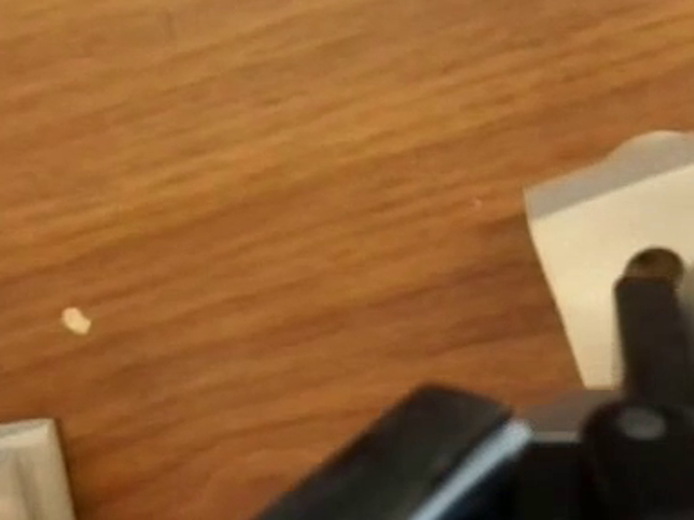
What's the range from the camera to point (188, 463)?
It's roughly 27.9 centimetres from the lens.

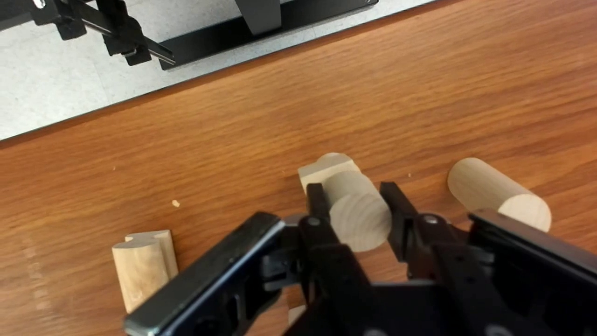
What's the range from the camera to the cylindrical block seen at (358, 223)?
It's roughly 15.3 centimetres from the lens.

